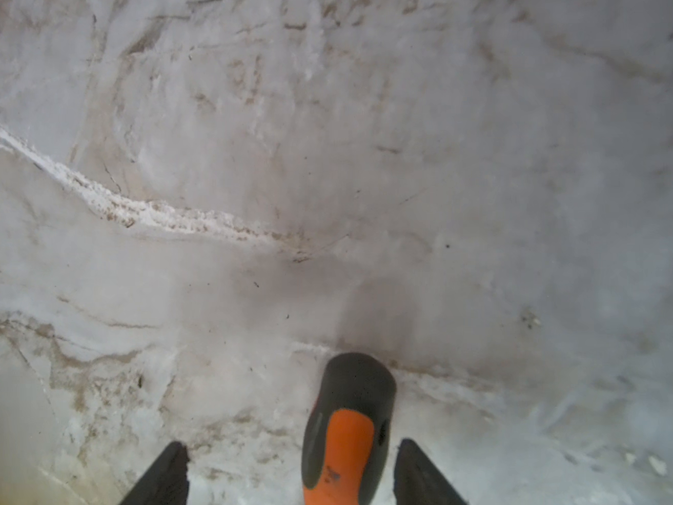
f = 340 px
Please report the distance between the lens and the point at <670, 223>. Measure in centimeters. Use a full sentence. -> The estimated depth of the point at <670, 223> from the camera is 10.4 centimeters.
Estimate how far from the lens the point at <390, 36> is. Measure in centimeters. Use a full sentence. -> Along the camera's viewing axis, the point at <390, 36> is 11.9 centimeters out.
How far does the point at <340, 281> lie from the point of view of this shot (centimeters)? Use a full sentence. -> The point at <340, 281> sits 12.3 centimeters from the camera.
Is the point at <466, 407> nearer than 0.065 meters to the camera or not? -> No.
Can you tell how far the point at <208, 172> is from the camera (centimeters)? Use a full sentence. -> The point at <208, 172> lies at roughly 13.4 centimeters from the camera.
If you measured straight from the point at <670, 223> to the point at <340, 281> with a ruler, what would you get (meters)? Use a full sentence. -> A straight line from the point at <670, 223> to the point at <340, 281> would be 0.090 meters long.
